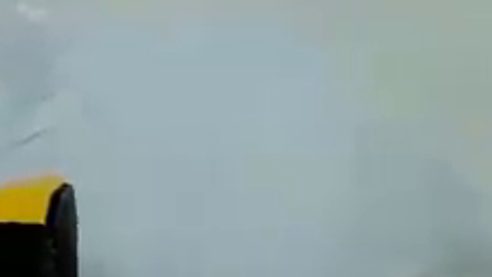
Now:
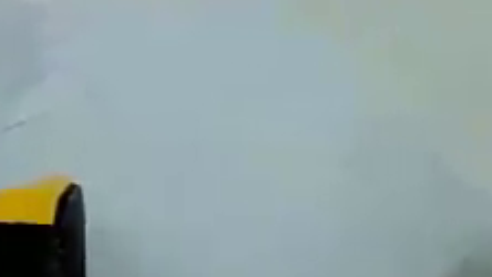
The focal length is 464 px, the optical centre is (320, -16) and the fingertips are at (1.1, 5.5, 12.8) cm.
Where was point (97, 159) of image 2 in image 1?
[102, 169]
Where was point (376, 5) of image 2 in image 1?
[371, 12]
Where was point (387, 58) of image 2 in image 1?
[383, 63]
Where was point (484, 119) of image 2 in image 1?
[479, 121]
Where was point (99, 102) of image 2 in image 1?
[104, 115]
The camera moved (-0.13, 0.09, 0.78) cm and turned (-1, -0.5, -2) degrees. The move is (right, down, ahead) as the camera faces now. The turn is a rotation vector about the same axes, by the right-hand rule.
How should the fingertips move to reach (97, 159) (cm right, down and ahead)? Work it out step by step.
Match in image 1: (102, 169)
Lens distortion: too large to triangulate
Depth by eye ~ 14.8 cm
Right of the camera ~ -8.2 cm
Down from the camera ~ 6.5 cm
Offset = (right, down, depth) - fingertips = (-8.2, 6.5, 14.8) - (1.1, 5.5, 12.8) = (-9.3, 1.0, 2.0) cm
Would the fingertips close on that exact spot? no
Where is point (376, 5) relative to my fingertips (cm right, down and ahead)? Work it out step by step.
Match in image 1: (371, 12)
Lens distortion: small
Without the rotation = (371, 12) rotated by (1, 0.5, 2) degrees = (374, 6)
Parallax in x = 374 - 376 = -2 px, too small to triangulate
Depth by eye ~ 27.1 cm
Right of the camera = (x - centre x) * depth / focal length = (376 - 320) * 27.1 / 464 = 3.3 cm
Down from the camera = (y - centre y) * depth / focal length = (5 - (-16)) * 27.1 / 464 = 1.2 cm
Offset = (right, down, depth) - fingertips = (3.3, 1.2, 27.1) - (1.1, 5.5, 12.8) = (2.2, -4.3, 14.3) cm
Would the fingertips close on that exact spot? no
